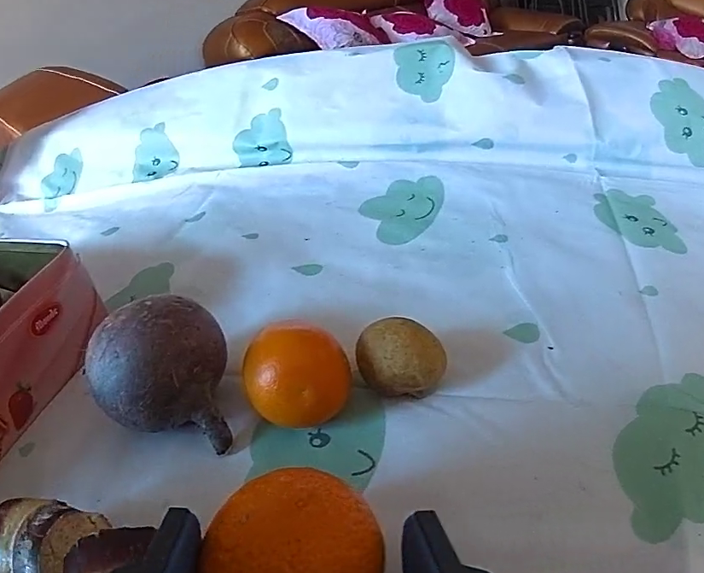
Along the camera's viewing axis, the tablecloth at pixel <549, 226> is 25 centimeters out.
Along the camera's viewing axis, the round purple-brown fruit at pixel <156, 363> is 15 centimeters out.
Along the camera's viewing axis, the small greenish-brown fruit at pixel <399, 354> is 16 centimeters out.
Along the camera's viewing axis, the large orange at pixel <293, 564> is 9 centimeters out.
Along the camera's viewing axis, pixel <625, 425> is 15 centimeters out.
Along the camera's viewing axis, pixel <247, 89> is 37 centimeters out.
